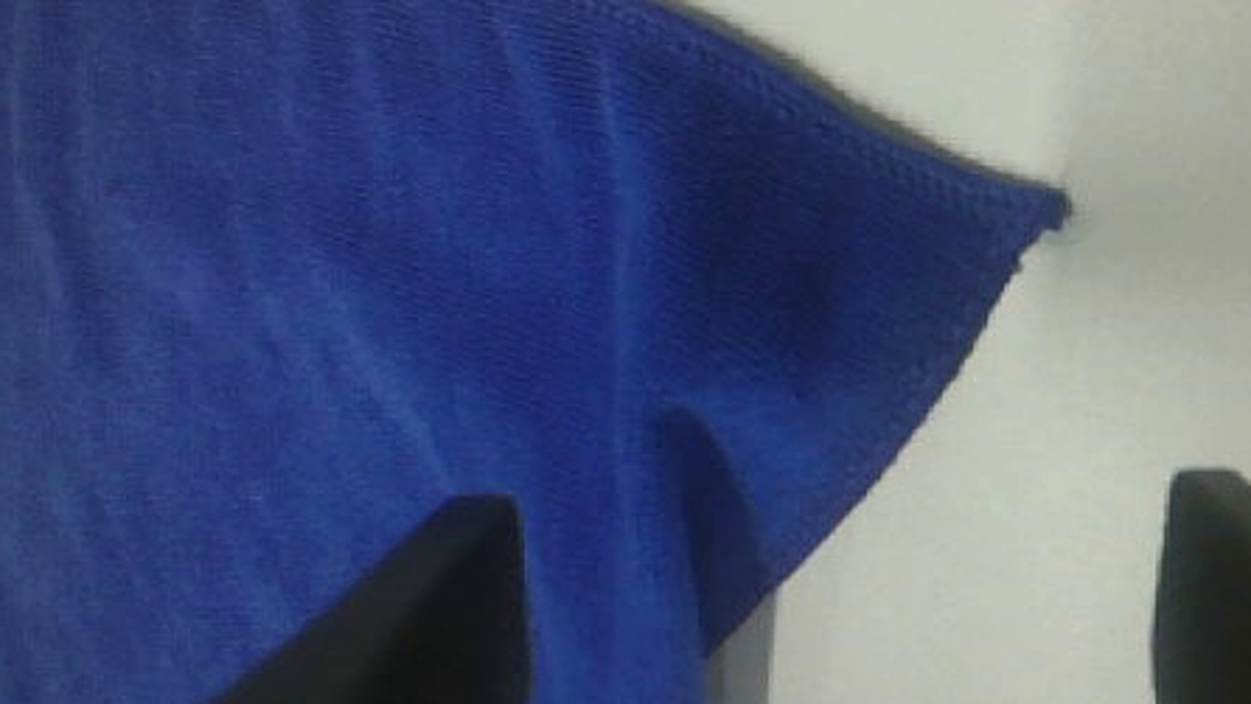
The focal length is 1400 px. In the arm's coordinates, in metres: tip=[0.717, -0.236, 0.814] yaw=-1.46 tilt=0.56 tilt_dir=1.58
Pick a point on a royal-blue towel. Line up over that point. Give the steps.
Royal-blue towel: at (346, 214)
Where the gripper would land: (1096, 339)
Gap right in the picture ≈ -0.126 m
Gap up in the picture ≈ -0.004 m
Picture right, in the arm's axes = (cos(yaw), sin(yaw)) = (cos(-1.46), sin(-1.46)) = (0.111, -0.994)
Picture up, in the arm's axes = (-sin(yaw), cos(yaw)) = (0.994, 0.111)
Move = gap right × picture right + gap up × picture up = -0.126 × (0.111, -0.994) + (-0.004) × (0.994, 0.111) = (-0.018, 0.125) m
New position = tip + move = (0.717, -0.236) + (-0.018, 0.125) = (0.699, -0.111) m
Distance to move = √((-0.018)² + 0.125²) = 0.126 m
Lined up before the move (within 0.02 m)? 0.126 ≥ 0.02, so no
